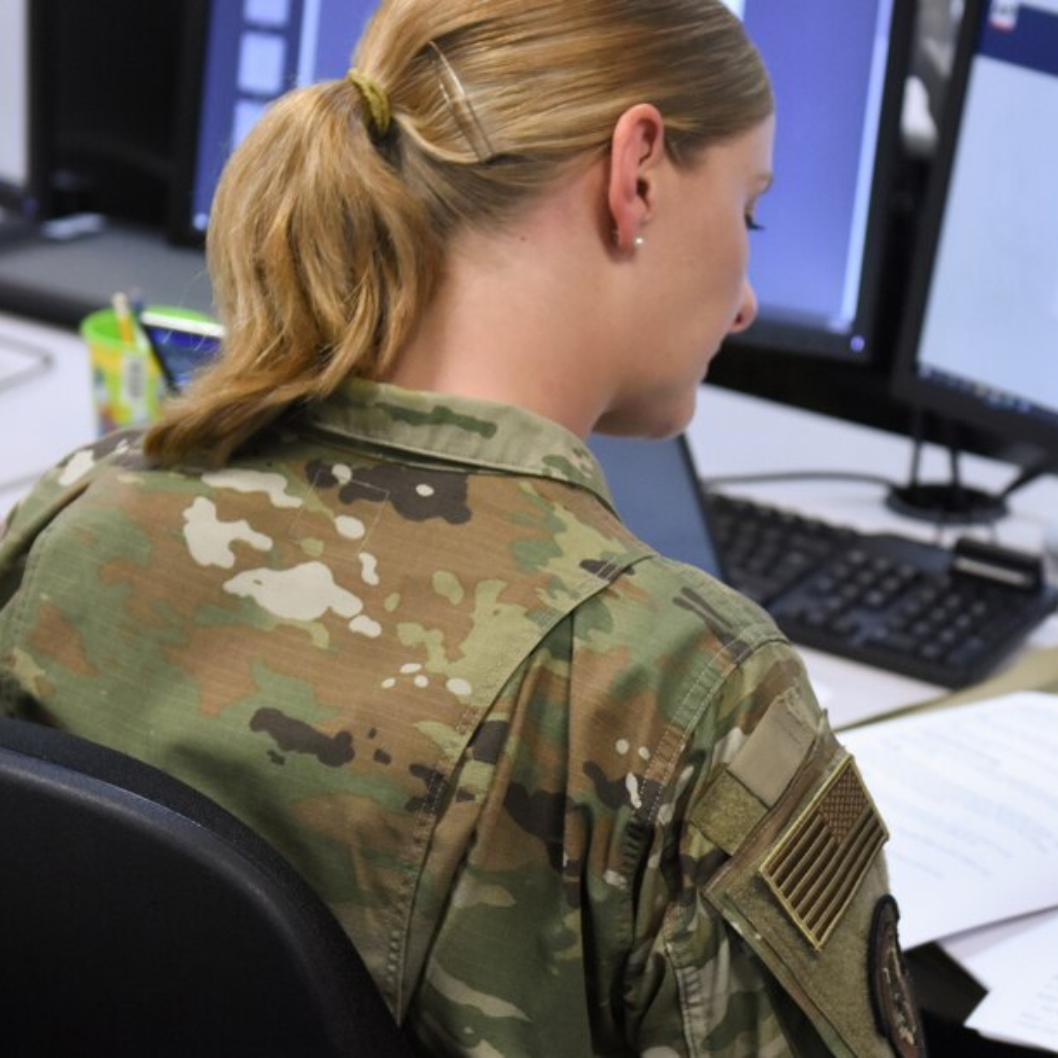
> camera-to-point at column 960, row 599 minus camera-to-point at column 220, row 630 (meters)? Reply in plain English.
by 0.52 m
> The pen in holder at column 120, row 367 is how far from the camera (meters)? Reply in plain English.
That's 2.04 m.
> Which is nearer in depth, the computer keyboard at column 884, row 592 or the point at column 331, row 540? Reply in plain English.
Going with the point at column 331, row 540.
